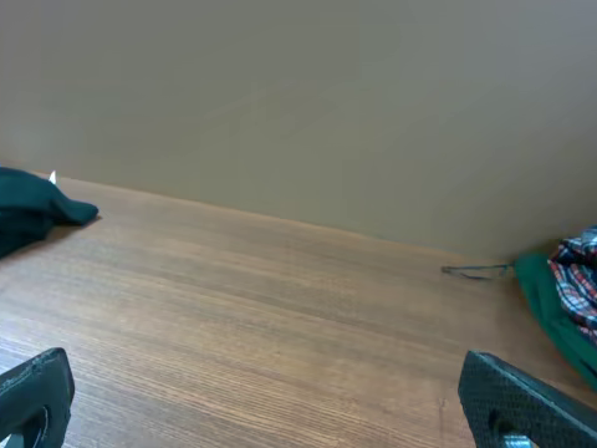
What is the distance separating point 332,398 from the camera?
33.3 cm

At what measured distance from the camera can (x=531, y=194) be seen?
56.1cm

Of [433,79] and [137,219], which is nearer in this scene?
[433,79]

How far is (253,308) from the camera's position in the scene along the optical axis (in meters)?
0.43

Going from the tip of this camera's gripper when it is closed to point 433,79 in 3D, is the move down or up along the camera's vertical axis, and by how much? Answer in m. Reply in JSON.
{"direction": "up", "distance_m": 0.220}

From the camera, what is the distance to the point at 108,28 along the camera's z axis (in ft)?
1.92

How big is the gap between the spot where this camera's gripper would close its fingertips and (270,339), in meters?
0.30

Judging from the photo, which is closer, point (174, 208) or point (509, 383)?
point (509, 383)

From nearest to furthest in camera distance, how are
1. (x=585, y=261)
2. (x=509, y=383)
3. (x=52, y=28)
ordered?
(x=509, y=383), (x=585, y=261), (x=52, y=28)

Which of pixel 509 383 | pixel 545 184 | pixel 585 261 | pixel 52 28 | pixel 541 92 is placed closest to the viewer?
pixel 509 383

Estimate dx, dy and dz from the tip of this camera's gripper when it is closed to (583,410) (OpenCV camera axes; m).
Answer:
(0.053, -0.004, -0.026)

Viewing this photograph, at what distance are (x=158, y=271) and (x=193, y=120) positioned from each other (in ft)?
0.86

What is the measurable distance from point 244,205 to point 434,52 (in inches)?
13.85

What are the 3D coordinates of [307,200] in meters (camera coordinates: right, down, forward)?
(0.013, -0.036, 0.634)

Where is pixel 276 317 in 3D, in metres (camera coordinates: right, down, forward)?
(-0.023, 0.098, 0.421)

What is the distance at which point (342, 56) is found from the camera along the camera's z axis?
21.08 inches

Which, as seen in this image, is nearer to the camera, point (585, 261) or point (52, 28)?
point (585, 261)

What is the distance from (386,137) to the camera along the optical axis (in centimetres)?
56.8

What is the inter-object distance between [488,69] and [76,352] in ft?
1.80

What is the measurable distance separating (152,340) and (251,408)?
0.389 feet

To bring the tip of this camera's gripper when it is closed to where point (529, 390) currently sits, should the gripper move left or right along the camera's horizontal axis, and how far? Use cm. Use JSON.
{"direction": "right", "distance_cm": 4.8}

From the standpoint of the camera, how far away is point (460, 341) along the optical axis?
42.3 cm

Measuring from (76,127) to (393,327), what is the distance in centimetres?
60.3

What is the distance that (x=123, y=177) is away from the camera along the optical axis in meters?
0.69

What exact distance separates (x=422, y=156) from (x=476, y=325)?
238 mm

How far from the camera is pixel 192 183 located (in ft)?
2.18

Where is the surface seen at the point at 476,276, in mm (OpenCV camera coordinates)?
(237, 71, 552)
